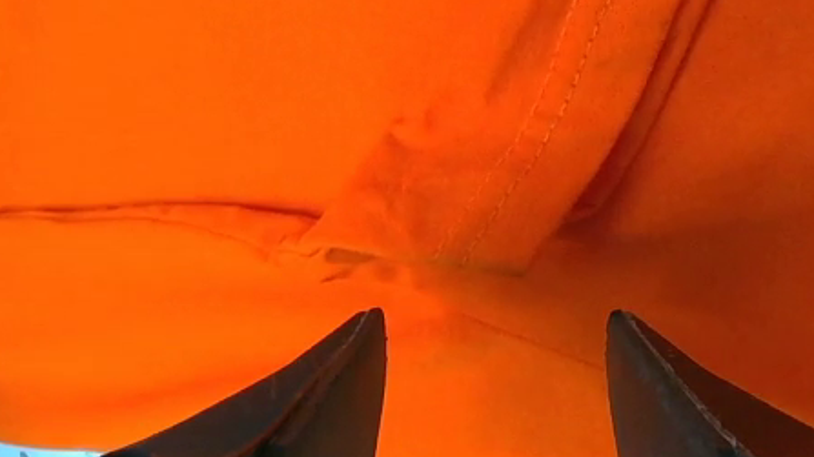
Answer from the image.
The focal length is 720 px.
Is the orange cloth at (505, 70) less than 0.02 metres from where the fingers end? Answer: no
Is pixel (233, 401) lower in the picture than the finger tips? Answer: yes
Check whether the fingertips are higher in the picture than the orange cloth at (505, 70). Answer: no
